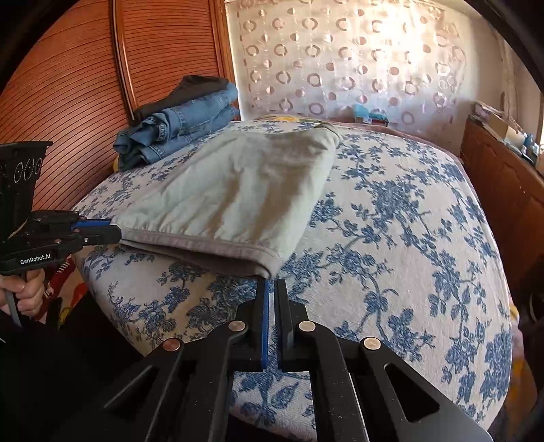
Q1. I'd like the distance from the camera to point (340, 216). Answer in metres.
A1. Approximately 0.193 m.

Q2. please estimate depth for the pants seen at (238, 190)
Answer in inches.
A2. Approximately 8.3 in.

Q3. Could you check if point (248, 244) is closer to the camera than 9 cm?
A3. No.

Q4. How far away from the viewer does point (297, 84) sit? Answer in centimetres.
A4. Approximately 173.0 cm.

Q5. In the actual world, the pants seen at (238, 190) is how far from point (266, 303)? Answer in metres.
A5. Approximately 0.144 m.

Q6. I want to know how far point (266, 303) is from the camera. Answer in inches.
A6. Approximately 3.6 in.

